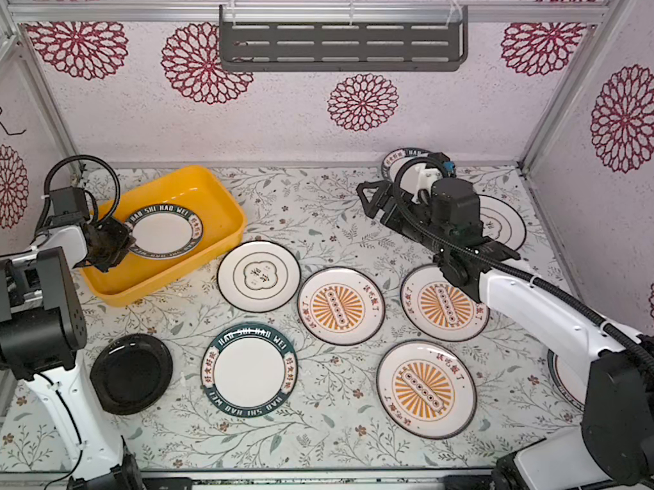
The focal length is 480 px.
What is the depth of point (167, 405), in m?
0.854
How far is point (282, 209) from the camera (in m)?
1.157
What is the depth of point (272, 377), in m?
0.883
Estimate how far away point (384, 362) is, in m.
0.895
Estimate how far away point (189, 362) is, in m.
0.908
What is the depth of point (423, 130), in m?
1.227
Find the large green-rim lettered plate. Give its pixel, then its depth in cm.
(249, 370), 88.9 cm
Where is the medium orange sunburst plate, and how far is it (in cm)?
(342, 306), 97.7 cm
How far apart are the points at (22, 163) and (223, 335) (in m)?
0.585
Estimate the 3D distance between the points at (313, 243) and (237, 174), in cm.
28.6
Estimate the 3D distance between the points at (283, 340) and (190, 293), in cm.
22.7
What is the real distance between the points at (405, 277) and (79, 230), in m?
0.650
